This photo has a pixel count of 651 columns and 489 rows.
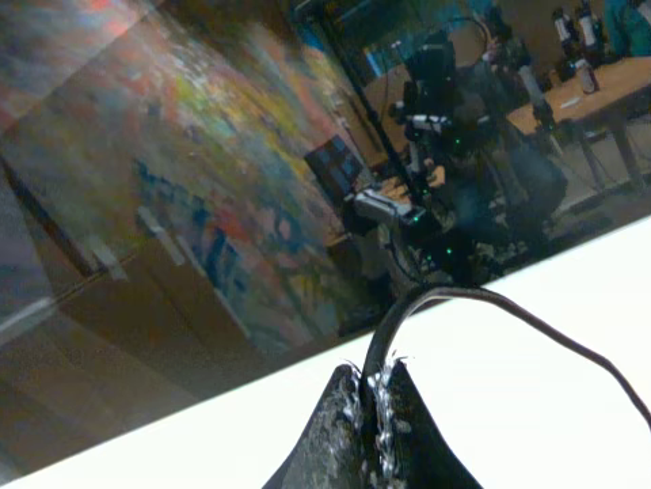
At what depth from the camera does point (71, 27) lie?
5.290 ft

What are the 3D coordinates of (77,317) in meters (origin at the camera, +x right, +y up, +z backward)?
(-0.649, -0.191, -1.213)

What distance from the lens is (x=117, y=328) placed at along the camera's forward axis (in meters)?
1.285

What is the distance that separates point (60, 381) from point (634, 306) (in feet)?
3.916

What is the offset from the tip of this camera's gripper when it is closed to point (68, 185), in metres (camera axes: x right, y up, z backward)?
(-0.771, 0.211, -1.278)

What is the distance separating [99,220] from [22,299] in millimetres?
374

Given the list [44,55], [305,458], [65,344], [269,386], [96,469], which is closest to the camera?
[305,458]

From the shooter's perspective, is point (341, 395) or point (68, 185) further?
point (68, 185)

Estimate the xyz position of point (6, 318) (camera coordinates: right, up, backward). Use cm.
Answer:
(-73.5, -17.1, -107.5)

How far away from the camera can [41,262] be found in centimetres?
119.8

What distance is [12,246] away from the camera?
1.158 meters

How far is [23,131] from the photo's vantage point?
4.399ft

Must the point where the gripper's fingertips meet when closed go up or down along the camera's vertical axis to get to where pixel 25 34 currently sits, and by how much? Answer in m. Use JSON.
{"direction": "up", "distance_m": 0.696}

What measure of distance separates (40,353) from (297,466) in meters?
1.257

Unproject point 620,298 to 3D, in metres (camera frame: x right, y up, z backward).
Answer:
(0.310, -0.056, -0.435)

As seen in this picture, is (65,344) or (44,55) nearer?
(65,344)

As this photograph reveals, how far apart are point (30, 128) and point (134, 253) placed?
475 millimetres

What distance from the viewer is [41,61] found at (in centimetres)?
145.7

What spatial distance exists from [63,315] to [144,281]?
10.98 inches

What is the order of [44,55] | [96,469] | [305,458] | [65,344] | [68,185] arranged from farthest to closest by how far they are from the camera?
[44,55], [68,185], [65,344], [96,469], [305,458]

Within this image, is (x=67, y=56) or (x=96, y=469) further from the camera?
(x=67, y=56)

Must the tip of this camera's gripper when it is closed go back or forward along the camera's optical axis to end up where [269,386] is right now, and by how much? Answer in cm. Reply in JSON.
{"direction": "forward", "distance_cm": 55.7}

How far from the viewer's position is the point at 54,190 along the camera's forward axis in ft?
4.387

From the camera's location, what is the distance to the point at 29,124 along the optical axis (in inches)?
54.33

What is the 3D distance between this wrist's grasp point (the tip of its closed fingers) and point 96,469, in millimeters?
815

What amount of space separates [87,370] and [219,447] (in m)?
0.727

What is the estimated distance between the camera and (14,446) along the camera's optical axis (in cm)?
96.3
